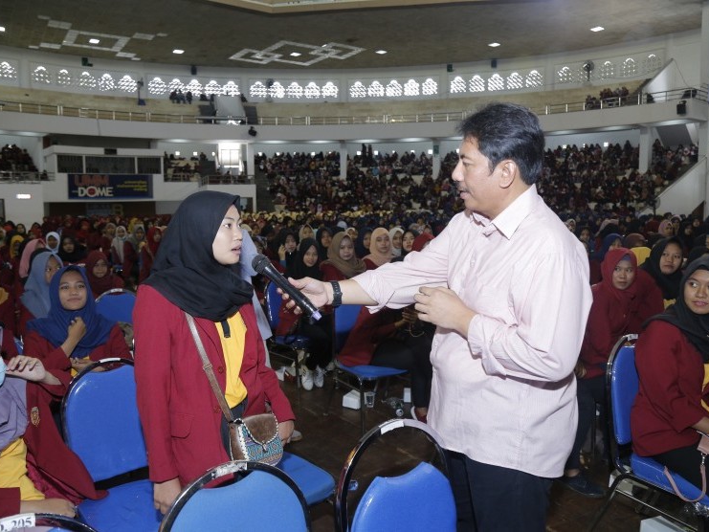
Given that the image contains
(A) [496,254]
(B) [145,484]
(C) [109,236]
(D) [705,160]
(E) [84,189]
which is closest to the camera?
(A) [496,254]

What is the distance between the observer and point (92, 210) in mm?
23026

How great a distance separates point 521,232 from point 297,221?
1191cm

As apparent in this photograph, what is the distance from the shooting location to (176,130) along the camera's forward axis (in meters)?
24.6

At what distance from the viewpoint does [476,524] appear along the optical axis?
5.96 feet

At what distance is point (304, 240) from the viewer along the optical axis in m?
6.15

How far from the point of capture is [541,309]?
57.1 inches

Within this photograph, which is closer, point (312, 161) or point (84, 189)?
point (84, 189)

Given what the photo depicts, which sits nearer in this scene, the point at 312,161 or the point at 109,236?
the point at 109,236

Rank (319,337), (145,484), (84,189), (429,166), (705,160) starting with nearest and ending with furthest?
(145,484), (319,337), (705,160), (84,189), (429,166)

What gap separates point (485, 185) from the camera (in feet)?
5.31

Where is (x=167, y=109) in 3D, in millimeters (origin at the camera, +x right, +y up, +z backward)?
(-9206, 7716, -27358)

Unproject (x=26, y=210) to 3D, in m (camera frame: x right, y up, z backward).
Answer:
(-11.63, 1.98, -19.52)

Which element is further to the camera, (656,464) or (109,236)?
(109,236)

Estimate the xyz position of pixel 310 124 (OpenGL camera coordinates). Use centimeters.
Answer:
(-209, 667, -2639)

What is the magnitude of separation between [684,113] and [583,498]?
18389 mm

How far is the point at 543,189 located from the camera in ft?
70.7

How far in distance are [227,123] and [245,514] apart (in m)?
25.5

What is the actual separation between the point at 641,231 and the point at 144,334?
1097 centimetres

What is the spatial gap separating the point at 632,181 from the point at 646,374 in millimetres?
20195

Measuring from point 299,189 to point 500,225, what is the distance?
23708mm

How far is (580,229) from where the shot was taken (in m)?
10.7

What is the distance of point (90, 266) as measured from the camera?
221 inches
